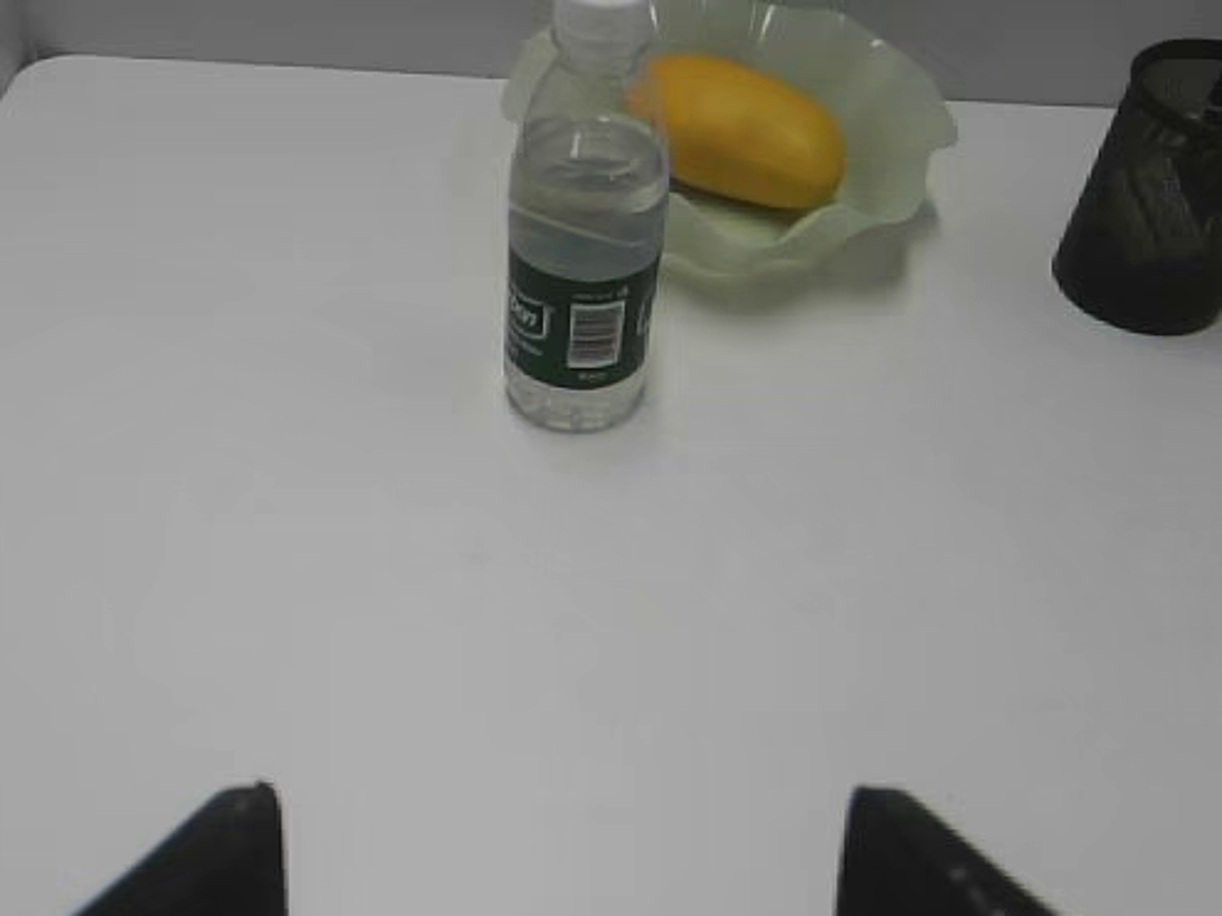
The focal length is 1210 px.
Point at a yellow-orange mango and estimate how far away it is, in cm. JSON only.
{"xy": [741, 129], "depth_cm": 58.0}
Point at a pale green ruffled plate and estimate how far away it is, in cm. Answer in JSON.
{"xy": [889, 174], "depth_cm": 59.3}
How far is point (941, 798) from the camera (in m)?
0.40
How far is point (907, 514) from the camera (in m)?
0.48
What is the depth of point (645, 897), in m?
0.37
